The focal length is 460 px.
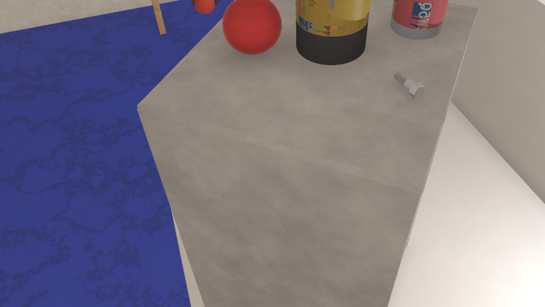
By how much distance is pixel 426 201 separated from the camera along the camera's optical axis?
45.71 inches

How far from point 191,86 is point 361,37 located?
210 millimetres

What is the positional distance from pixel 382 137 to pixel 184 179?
0.257m

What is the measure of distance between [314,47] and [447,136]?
88.4 centimetres

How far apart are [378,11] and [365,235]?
32.2 cm

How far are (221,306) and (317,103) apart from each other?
49.3 centimetres

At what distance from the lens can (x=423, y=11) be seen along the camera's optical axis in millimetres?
565

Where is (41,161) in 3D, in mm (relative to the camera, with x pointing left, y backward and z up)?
(1153, -2315, -38)

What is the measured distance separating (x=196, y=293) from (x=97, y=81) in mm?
2062

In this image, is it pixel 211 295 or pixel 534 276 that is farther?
pixel 534 276

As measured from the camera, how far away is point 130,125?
246.6 cm

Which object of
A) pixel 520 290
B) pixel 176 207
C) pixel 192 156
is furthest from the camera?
pixel 520 290

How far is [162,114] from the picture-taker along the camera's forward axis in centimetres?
51.7

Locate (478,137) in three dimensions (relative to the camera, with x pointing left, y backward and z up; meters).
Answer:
(-0.578, -1.305, 0.045)

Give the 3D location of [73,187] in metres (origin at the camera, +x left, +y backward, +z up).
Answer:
(0.933, -2.184, -0.162)

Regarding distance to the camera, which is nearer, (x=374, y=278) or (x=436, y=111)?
(x=436, y=111)

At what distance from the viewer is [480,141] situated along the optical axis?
4.244ft

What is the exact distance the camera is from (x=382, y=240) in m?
0.498

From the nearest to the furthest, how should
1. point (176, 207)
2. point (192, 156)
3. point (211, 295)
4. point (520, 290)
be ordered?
point (192, 156), point (176, 207), point (211, 295), point (520, 290)

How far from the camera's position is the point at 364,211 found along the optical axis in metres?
0.476

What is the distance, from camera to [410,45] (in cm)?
58.6

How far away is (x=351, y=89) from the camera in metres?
0.532
